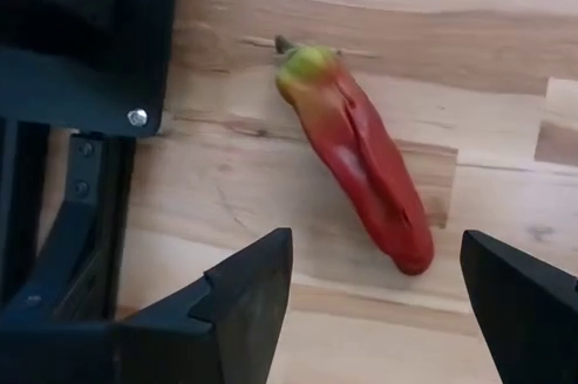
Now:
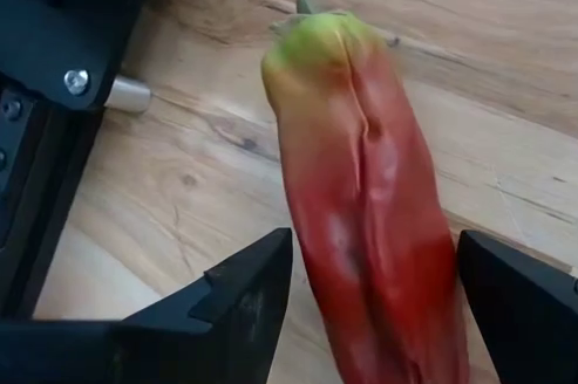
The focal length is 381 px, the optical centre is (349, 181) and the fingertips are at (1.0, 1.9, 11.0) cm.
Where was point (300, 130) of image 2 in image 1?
[311, 112]
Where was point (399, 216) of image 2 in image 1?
[375, 141]
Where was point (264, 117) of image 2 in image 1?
[266, 114]
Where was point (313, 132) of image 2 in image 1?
[318, 111]
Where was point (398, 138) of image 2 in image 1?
[362, 105]
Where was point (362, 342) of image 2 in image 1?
[374, 210]
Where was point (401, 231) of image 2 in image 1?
[378, 147]
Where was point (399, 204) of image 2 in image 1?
[373, 135]
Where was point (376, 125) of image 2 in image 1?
[351, 100]
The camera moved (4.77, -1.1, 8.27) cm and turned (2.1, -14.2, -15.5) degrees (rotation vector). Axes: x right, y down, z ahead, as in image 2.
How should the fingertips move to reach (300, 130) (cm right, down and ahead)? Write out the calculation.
Same point in image 1: (311, 112)
Lens distortion: small
Corrected for the turn = (311, 112) rotated by (-2.1, 14.2, 15.5) degrees = (423, 131)
Parallax in x = 423 - 300 = 123 px
Pixels from centre = 423 - 349 = 74 px
Depth = (focal length * move right - pixels from centre * move ahead) / parallax = (381 * 4.77 - 74 * 8.27) / 123 = (1817.37 - 611.98) / 123 = 1205.39 / 123 = 9.8 cm
Right of the camera = (x - centre x) * depth / focal length = (300 - 349) * 9.8 / 381 = -1.3 cm
Down from the camera = (y - centre y) * depth / focal length = (130 - 181) * 9.8 / 381 = -1.3 cm
From the fingertips = (right, down, depth) - fingertips = (-1.3, -1.3, 9.8) - (1.0, 1.9, 11.0) = (-2.3, -3.2, -1.2) cm
If I closed now, would that point be between the fingertips? no
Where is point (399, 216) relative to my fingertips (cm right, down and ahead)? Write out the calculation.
Same point in image 1: (375, 141)
Lens distortion: small
Corrected for the turn = (375, 141) rotated by (-2.1, 14.2, 15.5) degrees = (481, 175)
Parallax in x = 481 - 399 = 82 px
Pixels from centre = 481 - 349 = 132 px
Depth = (focal length * move right - pixels from centre * move ahead) / parallax = (381 * 4.77 - 132 * 8.27) / 82 = (1817.37 - 1091.64) / 82 = 725.73 / 82 = 8.9 cm
Right of the camera = (x - centre x) * depth / focal length = (399 - 349) * 8.9 / 381 = 1.2 cm
Down from the camera = (y - centre y) * depth / focal length = (216 - 181) * 8.9 / 381 = 0.8 cm
From the fingertips = (right, down, depth) - fingertips = (1.2, 0.8, 8.9) - (1.0, 1.9, 11.0) = (0.2, -1.1, -2.1) cm
If I closed now, would that point be between the fingertips? maybe
